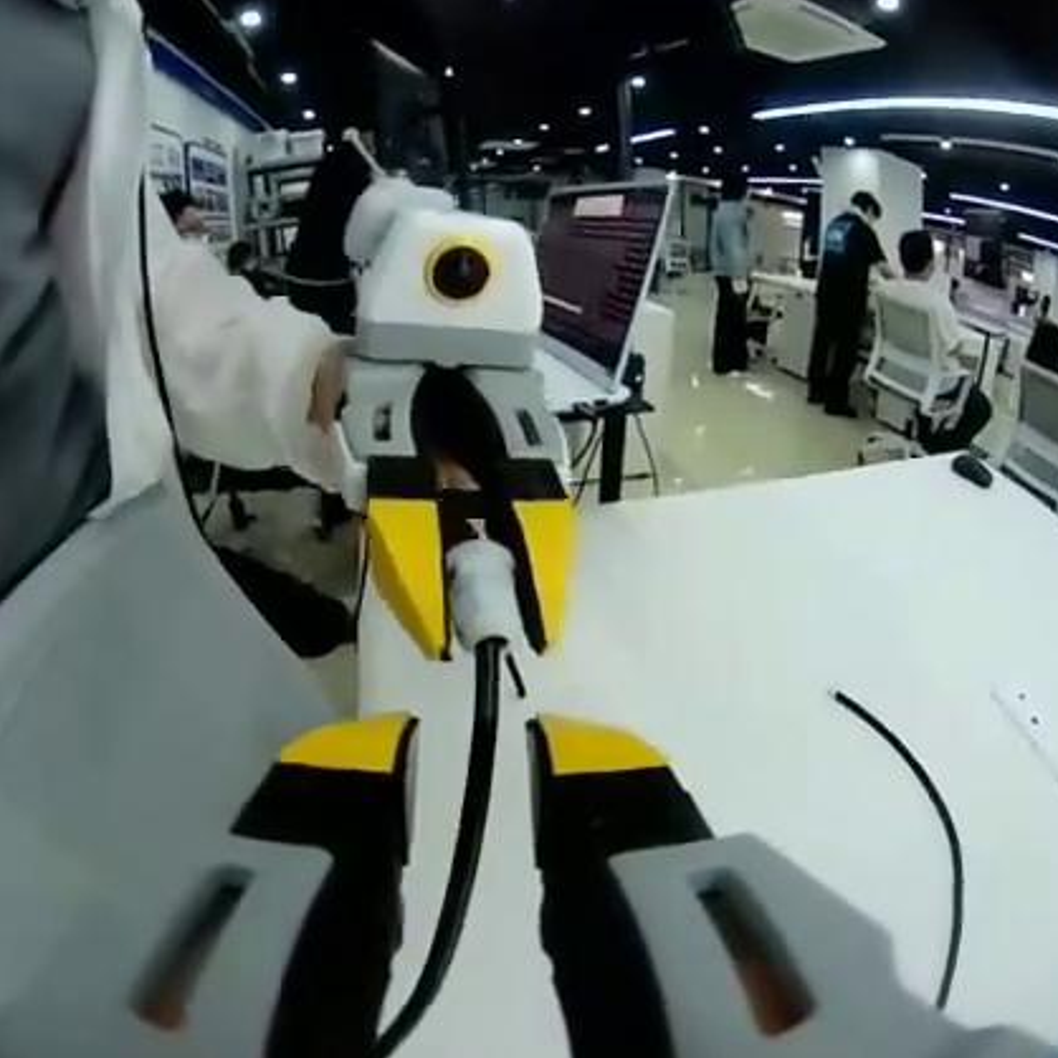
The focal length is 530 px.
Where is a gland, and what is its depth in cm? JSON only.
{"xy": [477, 588], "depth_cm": 15.1}
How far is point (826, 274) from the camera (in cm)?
281.4
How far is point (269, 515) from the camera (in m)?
1.921
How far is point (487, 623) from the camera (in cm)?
14.3
